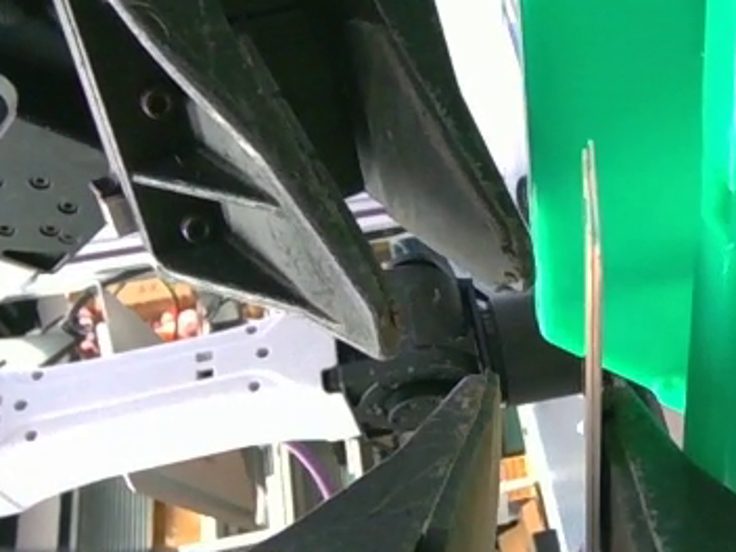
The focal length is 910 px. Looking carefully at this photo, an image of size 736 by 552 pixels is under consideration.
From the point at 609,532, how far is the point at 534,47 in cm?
10.9

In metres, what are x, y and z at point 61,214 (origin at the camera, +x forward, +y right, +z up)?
(0.327, -0.098, 0.020)

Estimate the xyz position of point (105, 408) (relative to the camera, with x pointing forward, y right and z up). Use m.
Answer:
(0.479, -0.124, -0.065)

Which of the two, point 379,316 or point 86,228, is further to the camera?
point 86,228

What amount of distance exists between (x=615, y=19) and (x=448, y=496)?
122 mm

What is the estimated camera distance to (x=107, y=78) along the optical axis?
20.1 centimetres

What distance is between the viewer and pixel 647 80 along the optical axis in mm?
187

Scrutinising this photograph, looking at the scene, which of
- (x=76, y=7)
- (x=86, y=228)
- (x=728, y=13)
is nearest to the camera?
(x=728, y=13)

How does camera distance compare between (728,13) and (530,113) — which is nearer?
(728,13)

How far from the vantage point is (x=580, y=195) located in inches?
8.06

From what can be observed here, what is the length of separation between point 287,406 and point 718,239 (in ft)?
1.295

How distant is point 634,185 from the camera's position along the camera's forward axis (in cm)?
20.3

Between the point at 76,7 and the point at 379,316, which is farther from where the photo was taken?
the point at 76,7

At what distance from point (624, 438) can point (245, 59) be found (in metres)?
0.108

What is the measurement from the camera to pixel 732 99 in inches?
3.02

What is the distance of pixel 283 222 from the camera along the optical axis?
183 mm

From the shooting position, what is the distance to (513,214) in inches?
6.94

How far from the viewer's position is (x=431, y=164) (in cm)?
19.0

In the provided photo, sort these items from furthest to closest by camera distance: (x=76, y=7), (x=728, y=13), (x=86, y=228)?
1. (x=86, y=228)
2. (x=76, y=7)
3. (x=728, y=13)

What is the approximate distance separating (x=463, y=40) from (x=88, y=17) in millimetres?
564

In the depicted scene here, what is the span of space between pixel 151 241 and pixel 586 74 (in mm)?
103

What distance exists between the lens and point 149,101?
20.7cm

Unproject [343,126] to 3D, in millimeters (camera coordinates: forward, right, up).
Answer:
(226, -4, 36)
